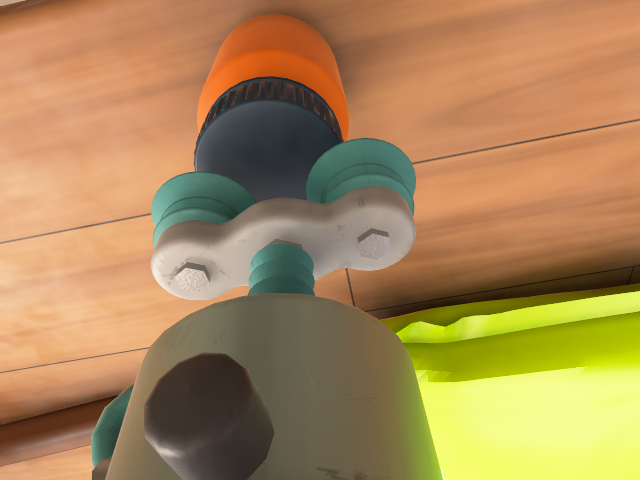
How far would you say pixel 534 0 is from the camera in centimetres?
20.1

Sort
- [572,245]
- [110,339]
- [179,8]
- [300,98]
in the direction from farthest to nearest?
[110,339] → [572,245] → [179,8] → [300,98]

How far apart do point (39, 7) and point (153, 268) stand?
161 mm

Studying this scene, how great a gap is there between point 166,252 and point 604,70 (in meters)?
0.234

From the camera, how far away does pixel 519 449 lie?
304 mm

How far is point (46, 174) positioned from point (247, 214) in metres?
0.191

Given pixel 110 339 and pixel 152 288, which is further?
pixel 110 339

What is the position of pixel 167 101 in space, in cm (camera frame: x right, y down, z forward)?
(-7.7, -7.0, 22.1)

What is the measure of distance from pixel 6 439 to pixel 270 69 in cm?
41.4

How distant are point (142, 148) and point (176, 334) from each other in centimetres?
19.5

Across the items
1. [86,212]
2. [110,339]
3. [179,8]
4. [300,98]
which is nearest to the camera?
[300,98]

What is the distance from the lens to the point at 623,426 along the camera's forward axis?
0.294 m

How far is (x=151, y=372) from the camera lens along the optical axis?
66 mm

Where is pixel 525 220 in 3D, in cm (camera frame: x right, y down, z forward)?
(13.3, -1.3, 28.2)

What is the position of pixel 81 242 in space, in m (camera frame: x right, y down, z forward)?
(-0.150, 0.002, 0.275)

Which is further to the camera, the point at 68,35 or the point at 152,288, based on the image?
the point at 152,288

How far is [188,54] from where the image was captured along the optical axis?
0.207 meters

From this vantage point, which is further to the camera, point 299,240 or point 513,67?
point 513,67

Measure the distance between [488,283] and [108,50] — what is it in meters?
0.277

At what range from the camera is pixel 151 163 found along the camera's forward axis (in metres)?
0.243

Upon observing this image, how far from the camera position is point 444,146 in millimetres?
246

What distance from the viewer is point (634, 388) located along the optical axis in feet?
0.895

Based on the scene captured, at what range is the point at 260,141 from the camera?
0.138 meters
